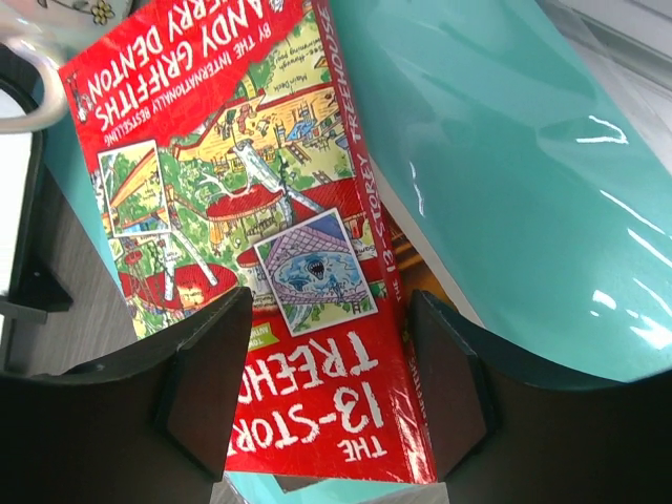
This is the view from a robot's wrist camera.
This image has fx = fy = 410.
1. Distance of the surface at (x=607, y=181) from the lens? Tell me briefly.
In camera coordinates, the surface at (x=607, y=181) has a depth of 0.130m.
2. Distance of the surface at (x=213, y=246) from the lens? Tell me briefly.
In camera coordinates, the surface at (x=213, y=246) has a depth of 0.161m.
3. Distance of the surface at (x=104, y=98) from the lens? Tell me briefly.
In camera coordinates, the surface at (x=104, y=98) has a depth of 0.172m.
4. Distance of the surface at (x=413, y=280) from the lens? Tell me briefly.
In camera coordinates, the surface at (x=413, y=280) has a depth of 0.157m.
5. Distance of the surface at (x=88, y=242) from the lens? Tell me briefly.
In camera coordinates, the surface at (x=88, y=242) has a depth of 0.256m.
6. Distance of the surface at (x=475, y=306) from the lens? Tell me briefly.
In camera coordinates, the surface at (x=475, y=306) has a depth of 0.156m.
